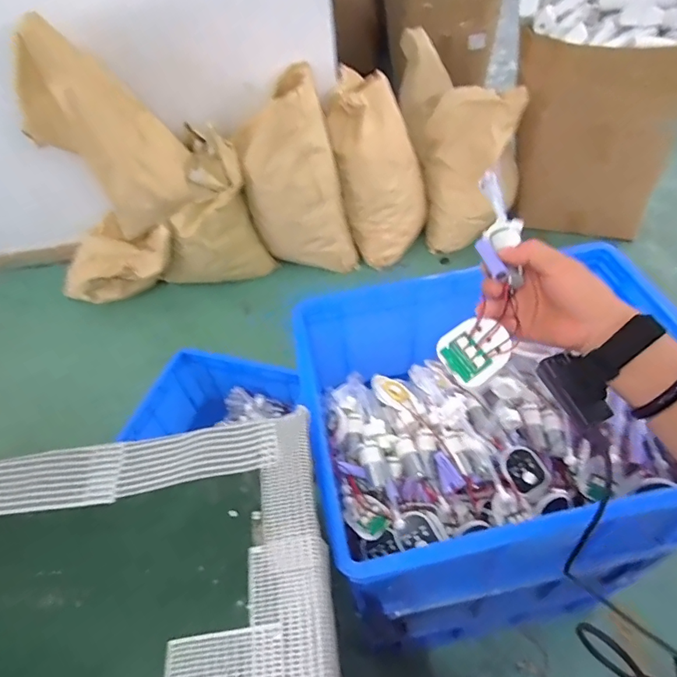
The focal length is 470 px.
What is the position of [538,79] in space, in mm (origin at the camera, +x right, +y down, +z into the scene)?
(624, -810, 1457)

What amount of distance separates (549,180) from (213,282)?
4.275ft

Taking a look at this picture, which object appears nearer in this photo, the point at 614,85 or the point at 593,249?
the point at 593,249

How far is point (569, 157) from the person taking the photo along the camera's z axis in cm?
160.1

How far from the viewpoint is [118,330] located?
1.86m

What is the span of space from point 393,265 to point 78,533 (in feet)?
5.00

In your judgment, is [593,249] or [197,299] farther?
[197,299]

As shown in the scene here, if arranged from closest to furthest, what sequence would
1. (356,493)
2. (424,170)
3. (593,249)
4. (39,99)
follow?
(356,493) < (593,249) < (39,99) < (424,170)

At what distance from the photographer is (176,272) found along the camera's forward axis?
5.938 feet

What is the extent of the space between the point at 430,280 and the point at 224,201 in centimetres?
105.2

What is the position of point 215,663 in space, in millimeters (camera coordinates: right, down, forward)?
(-101, 267, 382)

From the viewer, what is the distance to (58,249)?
1.86 m

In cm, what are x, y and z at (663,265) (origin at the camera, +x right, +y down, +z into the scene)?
(113.7, -25.3, 162.8)

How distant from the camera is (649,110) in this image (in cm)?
144.0

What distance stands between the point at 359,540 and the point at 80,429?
153.4 centimetres

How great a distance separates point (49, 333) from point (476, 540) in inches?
73.83

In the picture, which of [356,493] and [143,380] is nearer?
[356,493]

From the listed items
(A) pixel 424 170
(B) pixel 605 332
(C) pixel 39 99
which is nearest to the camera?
(B) pixel 605 332

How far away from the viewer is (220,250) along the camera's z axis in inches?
65.51

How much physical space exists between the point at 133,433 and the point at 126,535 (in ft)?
2.56

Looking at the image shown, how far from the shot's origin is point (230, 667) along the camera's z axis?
0.38 metres

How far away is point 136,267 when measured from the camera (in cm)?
165.8

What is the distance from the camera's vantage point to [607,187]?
5.326ft
